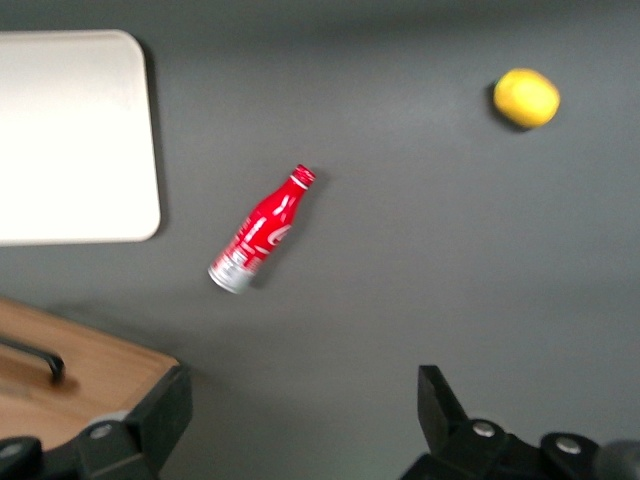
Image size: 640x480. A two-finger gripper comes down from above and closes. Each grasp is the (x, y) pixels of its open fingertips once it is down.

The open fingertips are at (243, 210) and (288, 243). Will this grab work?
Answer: Yes

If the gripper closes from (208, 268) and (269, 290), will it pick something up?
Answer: No

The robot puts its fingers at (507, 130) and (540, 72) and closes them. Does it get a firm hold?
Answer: Yes

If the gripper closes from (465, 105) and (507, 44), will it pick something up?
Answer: No

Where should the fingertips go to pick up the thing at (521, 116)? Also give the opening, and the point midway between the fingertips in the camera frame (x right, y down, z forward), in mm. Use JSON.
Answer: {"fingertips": [[502, 132], [542, 68]], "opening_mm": 89, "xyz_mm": [248, -176, 480]}

